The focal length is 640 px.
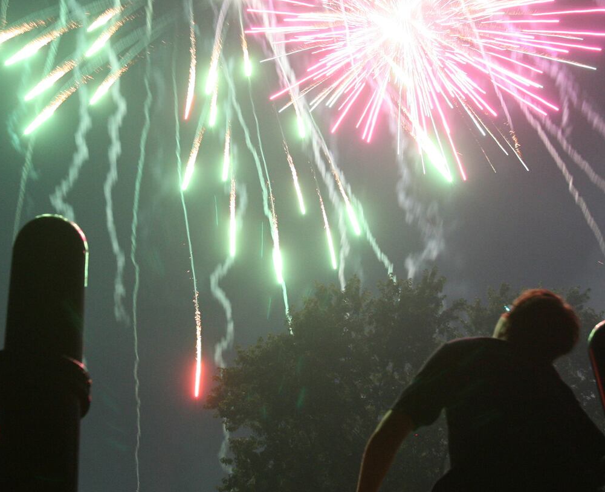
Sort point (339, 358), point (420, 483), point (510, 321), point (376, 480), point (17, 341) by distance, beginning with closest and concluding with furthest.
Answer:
point (17, 341) < point (376, 480) < point (510, 321) < point (420, 483) < point (339, 358)

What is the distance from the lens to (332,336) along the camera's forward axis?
2620 centimetres

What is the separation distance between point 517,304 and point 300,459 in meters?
20.3

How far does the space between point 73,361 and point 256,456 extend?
900 inches

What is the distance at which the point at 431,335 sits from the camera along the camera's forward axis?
92.5ft

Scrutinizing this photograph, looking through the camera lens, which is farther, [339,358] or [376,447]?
[339,358]

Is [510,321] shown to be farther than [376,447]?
Yes

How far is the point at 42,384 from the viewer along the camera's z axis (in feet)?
4.02

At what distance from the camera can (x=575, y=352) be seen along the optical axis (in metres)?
27.9

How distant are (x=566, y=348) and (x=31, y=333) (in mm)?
2298

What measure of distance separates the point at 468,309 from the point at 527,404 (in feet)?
92.2

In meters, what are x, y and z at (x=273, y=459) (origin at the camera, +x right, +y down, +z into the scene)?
(-1.05, 7.53, 22.78)

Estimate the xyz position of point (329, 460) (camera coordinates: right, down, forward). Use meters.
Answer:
(0.86, 7.22, 21.81)

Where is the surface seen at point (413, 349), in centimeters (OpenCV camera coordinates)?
(463, 435, 2763)

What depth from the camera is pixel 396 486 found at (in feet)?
69.6

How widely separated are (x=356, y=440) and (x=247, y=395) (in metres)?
4.85

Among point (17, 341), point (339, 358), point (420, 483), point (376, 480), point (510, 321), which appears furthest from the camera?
point (339, 358)

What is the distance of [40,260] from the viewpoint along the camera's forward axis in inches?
55.6

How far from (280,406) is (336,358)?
10.1 ft

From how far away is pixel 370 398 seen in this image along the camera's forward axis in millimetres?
25175

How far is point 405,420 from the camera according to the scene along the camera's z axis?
7.83 ft

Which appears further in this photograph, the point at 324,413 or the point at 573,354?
the point at 573,354

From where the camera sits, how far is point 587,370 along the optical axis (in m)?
29.0
